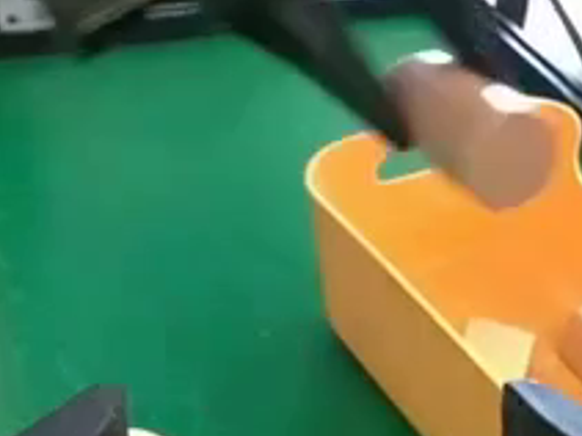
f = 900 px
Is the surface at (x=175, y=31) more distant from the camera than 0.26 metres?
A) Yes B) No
A)
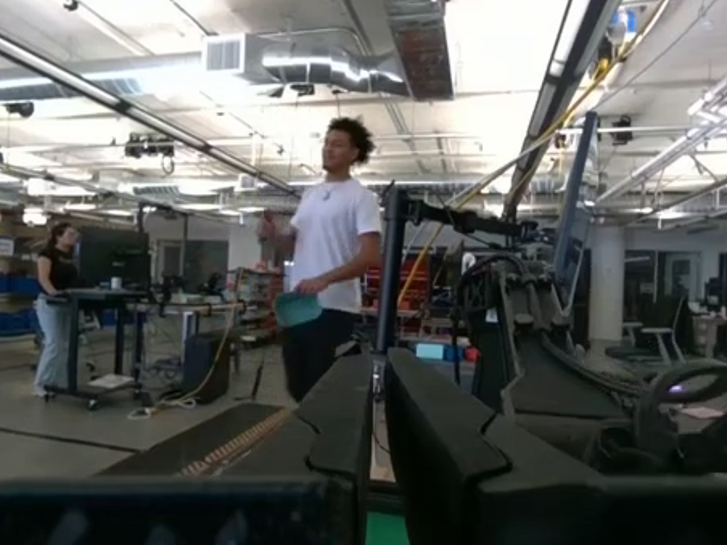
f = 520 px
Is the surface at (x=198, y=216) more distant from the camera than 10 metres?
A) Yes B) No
B)
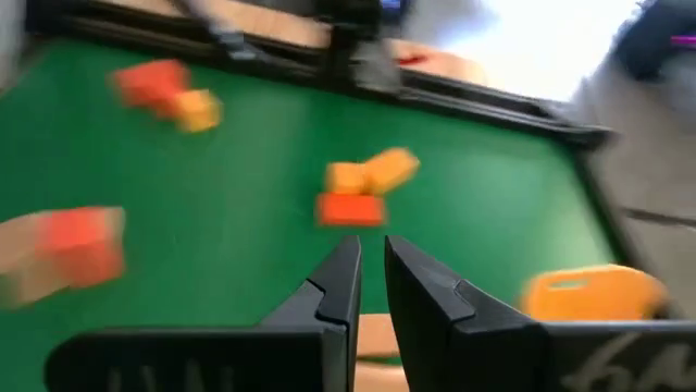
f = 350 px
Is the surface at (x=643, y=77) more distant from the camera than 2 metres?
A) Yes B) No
A)
